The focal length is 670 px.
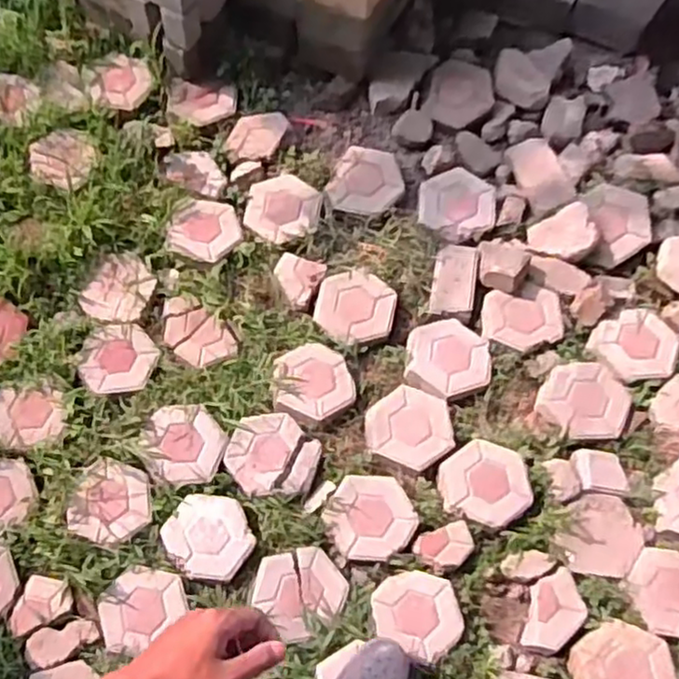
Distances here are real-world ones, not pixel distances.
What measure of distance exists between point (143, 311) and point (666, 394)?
4.312 ft

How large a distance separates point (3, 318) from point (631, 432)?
5.221 feet

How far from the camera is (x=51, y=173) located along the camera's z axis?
1.762 m

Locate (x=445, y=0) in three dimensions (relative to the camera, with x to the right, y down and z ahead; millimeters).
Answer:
(276, -965, 2259)

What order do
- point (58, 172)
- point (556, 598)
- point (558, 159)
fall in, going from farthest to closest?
point (558, 159), point (58, 172), point (556, 598)

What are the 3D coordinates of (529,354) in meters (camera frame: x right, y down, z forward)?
(0.465, 0.057, 1.835)

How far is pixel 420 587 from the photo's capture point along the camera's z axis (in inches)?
59.25

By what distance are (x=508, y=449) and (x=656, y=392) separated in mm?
416

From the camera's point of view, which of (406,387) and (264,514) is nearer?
(264,514)

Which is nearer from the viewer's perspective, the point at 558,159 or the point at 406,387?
the point at 406,387

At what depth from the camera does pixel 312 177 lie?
1915mm

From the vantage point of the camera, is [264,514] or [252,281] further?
[252,281]

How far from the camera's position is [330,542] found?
1.511 m

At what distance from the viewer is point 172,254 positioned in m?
1.755

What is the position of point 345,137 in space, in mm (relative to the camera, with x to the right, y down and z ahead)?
(-6, -536, 1998)

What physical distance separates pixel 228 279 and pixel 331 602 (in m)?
0.861

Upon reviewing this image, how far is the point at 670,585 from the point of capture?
5.177ft

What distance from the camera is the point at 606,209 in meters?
1.945

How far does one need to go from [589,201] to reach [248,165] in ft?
2.933

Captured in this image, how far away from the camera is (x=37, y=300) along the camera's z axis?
1633 mm

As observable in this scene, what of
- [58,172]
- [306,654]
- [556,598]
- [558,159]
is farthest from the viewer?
[558,159]

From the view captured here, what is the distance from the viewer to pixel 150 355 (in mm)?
1627

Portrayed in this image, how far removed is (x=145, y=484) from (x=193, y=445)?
14.9cm
